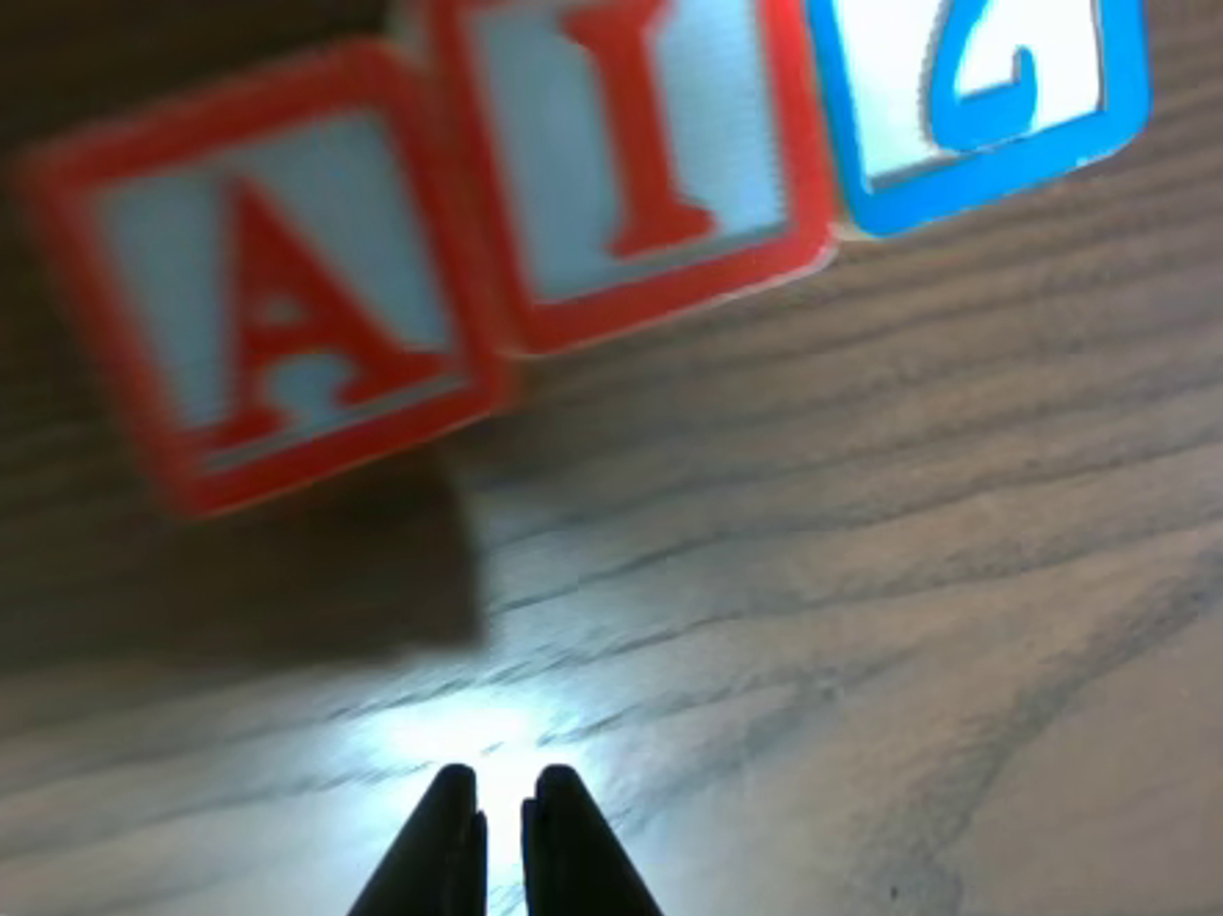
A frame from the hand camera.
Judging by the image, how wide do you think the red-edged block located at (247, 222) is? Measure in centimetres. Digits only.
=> 2.9
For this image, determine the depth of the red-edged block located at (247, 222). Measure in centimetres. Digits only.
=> 6.8
